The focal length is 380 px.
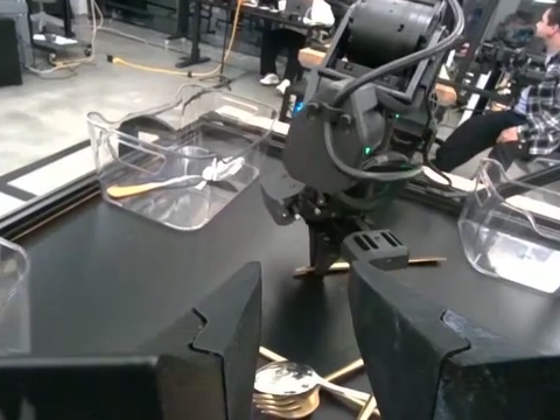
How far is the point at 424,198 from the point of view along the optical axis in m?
0.66

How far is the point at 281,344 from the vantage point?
13.55 inches

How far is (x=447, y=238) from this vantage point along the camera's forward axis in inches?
22.41

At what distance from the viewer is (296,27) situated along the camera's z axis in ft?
12.08

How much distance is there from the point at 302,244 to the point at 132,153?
0.24m

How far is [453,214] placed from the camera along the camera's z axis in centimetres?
64.3

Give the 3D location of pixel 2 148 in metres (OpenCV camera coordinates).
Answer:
(-1.606, -0.355, 2.137)

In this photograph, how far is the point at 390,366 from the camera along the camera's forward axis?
0.08 metres

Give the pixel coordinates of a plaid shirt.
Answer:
(548, 86)

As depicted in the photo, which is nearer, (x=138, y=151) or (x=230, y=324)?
(x=230, y=324)

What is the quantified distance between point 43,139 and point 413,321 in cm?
275.6

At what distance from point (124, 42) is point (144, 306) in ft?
17.32

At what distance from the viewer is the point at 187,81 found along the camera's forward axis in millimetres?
3998

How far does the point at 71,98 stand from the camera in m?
2.99

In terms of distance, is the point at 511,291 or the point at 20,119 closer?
the point at 511,291

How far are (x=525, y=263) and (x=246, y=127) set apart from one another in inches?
20.60

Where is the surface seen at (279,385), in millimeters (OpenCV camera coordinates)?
(-1, 139, 296)

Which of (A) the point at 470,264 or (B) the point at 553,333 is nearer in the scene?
(B) the point at 553,333
